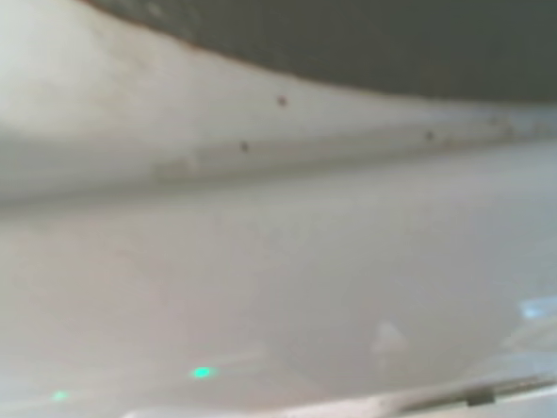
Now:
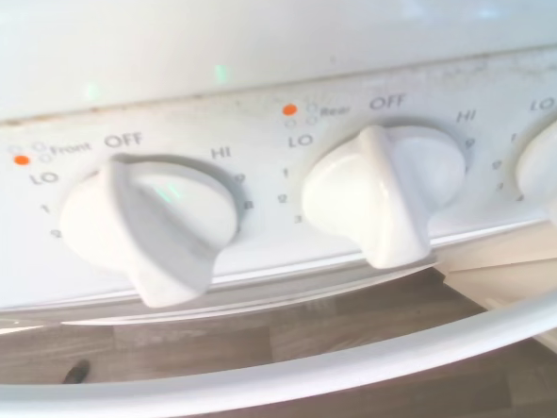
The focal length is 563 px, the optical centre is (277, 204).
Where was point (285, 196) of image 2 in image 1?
out of view
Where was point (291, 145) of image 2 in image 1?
out of view
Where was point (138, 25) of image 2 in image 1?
out of view
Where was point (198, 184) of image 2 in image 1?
out of view
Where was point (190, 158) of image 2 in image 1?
out of view
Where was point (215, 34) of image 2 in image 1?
out of view
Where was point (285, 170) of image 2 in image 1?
out of view
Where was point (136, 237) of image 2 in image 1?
out of view
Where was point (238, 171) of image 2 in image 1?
out of view
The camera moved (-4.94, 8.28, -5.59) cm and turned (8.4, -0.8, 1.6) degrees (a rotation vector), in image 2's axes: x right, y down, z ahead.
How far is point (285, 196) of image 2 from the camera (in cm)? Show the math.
In image 1: out of view, so can't triangulate
Estimated depth ≈ 17.7 cm
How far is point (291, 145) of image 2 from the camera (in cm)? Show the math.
In image 1: out of view, so can't triangulate
Estimated depth ≈ 15.8 cm
